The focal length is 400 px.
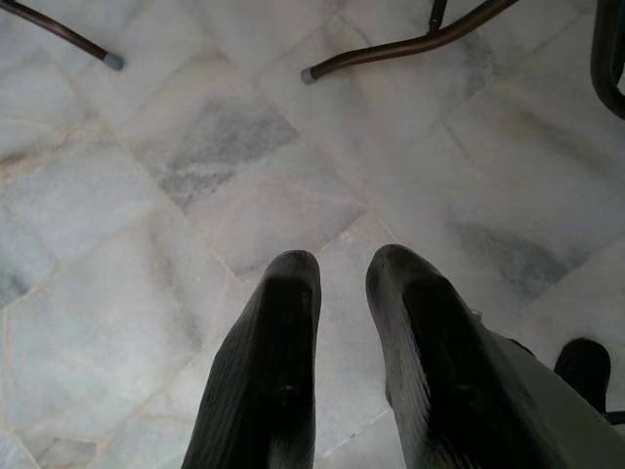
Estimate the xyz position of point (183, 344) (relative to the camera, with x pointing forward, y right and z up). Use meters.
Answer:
(0.652, -0.220, -0.185)

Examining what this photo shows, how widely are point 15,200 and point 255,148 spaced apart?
18.04 inches

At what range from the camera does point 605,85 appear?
46.4 cm

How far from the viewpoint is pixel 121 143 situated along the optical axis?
2.364 ft

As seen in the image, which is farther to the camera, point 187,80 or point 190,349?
point 187,80

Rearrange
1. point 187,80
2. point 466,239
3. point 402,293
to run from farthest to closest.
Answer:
point 187,80 > point 466,239 > point 402,293

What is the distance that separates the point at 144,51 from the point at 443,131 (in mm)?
588

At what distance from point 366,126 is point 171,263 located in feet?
1.338

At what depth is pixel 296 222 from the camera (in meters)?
0.663

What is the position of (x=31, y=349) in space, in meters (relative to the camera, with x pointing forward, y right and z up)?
(0.677, -0.491, -0.202)

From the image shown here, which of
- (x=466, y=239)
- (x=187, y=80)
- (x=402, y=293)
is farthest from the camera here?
(x=187, y=80)

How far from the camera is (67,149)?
73.3cm

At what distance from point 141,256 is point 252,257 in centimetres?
19.7

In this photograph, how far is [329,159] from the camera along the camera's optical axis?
0.675 m

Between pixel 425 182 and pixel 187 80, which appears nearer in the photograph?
pixel 425 182

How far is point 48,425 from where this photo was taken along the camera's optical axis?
2.151ft

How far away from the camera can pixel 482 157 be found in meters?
0.654

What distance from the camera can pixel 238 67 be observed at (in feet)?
2.386

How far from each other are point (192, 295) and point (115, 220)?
0.647 feet

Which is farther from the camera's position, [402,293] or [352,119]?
[352,119]

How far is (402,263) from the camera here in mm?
84

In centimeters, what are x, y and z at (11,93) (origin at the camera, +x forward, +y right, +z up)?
(78.4, -60.8, 27.8)

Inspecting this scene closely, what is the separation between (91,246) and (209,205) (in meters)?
0.224
